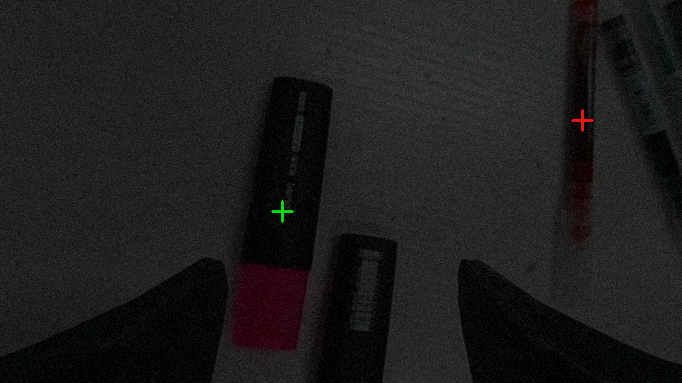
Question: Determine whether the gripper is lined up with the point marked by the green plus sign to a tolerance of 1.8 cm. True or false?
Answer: False.

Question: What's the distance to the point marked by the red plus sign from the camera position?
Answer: 25.0 cm.

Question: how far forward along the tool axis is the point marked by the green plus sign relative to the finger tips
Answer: 4.9 cm.

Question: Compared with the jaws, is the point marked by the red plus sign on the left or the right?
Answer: Right.

